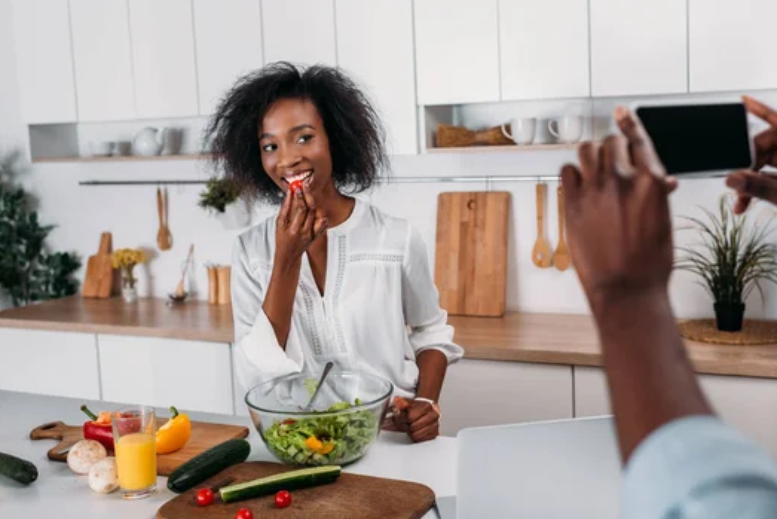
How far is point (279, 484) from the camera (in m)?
1.334
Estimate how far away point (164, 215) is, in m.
3.752
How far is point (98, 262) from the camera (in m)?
3.834
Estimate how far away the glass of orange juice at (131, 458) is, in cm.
140.2
